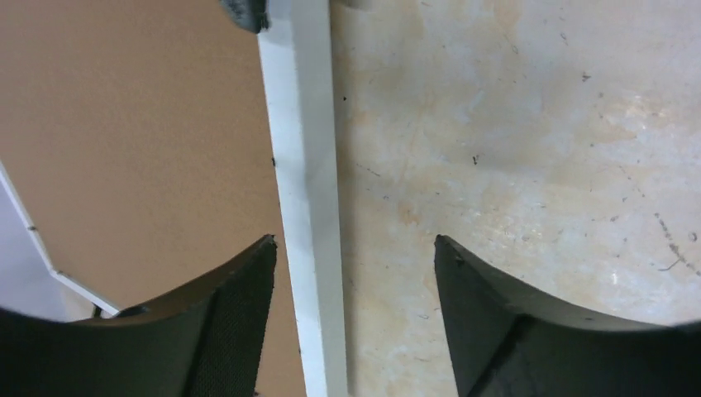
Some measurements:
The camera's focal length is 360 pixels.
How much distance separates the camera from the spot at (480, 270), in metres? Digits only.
0.110

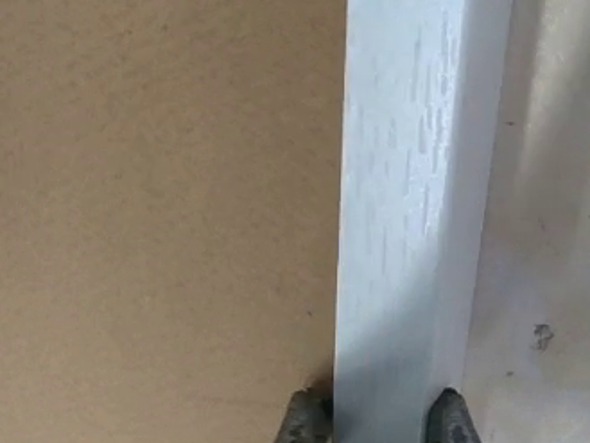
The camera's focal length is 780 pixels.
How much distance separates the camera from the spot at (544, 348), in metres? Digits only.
0.144

